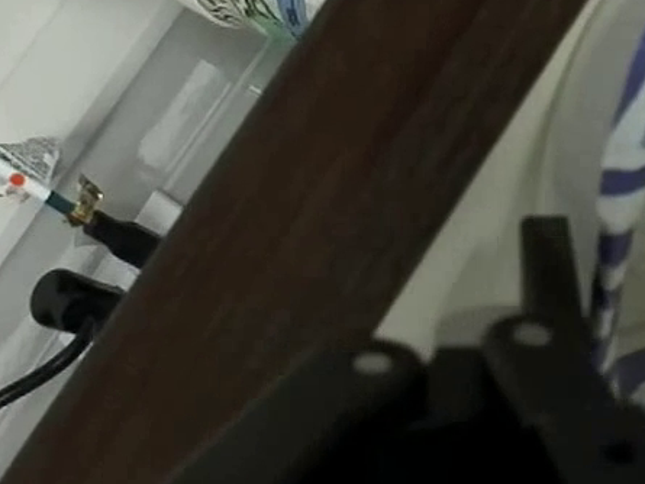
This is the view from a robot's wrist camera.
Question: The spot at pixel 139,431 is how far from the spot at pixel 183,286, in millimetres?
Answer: Roughly 28mm.

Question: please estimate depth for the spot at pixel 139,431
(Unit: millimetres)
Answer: Roughly 208mm.

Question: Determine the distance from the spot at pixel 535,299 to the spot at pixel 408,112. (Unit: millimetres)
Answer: Roughly 67mm.

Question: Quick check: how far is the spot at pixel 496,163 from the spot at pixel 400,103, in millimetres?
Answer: Roughly 24mm.

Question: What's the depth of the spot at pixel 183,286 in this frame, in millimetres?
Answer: Roughly 214mm.

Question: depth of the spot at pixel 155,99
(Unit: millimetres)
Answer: Roughly 779mm.

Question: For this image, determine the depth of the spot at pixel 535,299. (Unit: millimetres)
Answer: Roughly 139mm.

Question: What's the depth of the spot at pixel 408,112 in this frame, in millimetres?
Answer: Roughly 196mm.

